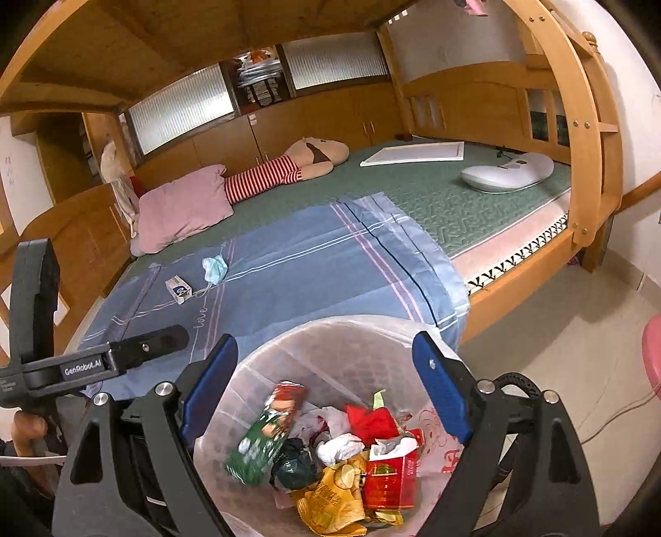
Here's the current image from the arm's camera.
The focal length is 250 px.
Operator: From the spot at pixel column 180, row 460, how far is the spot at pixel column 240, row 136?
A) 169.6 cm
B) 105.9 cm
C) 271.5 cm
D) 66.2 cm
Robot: A
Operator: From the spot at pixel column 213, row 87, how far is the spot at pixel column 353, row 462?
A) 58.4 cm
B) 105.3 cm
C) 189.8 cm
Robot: C
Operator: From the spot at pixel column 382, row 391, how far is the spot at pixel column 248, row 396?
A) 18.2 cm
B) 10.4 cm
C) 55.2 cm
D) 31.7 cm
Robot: A
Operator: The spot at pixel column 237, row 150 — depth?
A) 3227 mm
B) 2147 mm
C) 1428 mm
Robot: C
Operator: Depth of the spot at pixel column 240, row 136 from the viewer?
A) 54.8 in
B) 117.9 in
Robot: A
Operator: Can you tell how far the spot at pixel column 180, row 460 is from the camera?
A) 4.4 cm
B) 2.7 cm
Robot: A
